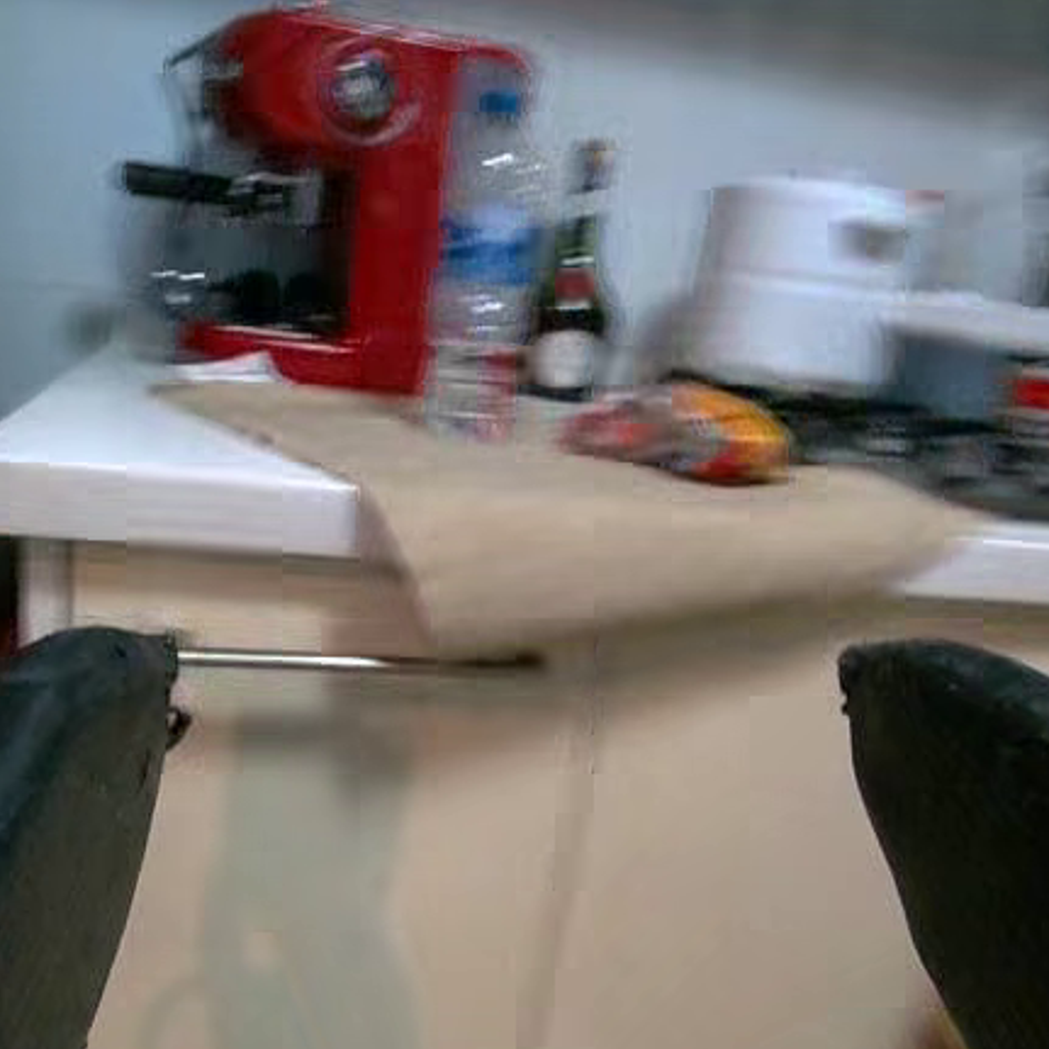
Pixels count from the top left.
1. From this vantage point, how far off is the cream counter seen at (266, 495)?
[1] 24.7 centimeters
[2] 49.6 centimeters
2
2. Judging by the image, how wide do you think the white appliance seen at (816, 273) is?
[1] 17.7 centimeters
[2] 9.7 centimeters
1
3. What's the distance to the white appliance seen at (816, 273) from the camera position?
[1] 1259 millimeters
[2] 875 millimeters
2
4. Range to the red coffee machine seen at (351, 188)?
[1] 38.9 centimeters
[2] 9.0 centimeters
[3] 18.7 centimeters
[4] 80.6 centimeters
4
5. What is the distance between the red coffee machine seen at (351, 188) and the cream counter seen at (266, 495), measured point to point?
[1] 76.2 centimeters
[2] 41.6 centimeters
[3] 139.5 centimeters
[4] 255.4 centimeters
2
